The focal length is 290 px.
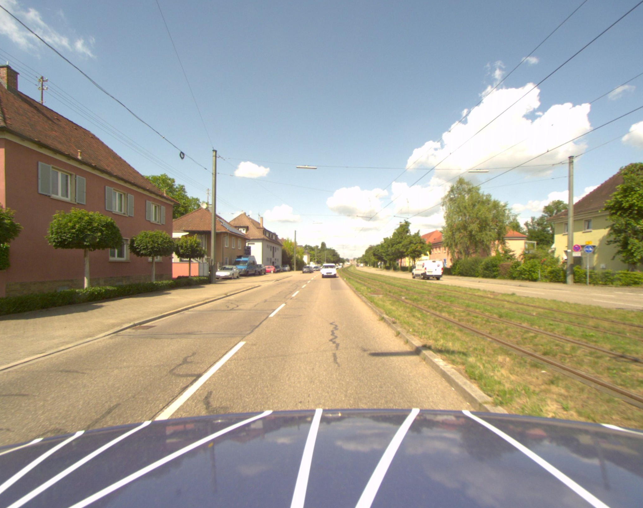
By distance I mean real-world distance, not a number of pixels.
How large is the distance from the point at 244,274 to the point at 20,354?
29837 millimetres

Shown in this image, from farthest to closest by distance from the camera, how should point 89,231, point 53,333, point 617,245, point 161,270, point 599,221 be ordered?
1. point 599,221
2. point 617,245
3. point 161,270
4. point 89,231
5. point 53,333

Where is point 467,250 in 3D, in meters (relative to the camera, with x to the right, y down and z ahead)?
(23.35, -0.46, 45.84)

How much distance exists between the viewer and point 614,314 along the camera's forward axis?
8648mm

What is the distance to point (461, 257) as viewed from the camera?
43199mm

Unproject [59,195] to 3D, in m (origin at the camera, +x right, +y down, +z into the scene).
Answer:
(-12.56, -2.75, 13.76)

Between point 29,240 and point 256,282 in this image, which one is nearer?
point 29,240

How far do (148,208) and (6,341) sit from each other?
15.8 m

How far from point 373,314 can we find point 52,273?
14.7 meters

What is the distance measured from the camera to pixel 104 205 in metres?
16.3

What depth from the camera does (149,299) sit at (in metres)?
13.6

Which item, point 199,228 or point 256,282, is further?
point 199,228

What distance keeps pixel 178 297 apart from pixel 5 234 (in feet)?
22.9

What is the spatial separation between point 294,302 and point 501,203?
1614 inches

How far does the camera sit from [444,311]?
9354mm

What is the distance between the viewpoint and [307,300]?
44.2 feet

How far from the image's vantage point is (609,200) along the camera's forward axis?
875 inches

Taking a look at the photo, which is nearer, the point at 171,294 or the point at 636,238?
the point at 171,294

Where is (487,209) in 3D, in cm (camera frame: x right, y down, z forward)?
(2291, -597, 3987)

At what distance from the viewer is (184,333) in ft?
24.0

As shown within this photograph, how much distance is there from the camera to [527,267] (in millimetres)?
29339

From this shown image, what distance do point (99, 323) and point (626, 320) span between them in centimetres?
1489

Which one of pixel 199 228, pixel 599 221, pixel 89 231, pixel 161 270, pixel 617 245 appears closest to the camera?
pixel 89 231
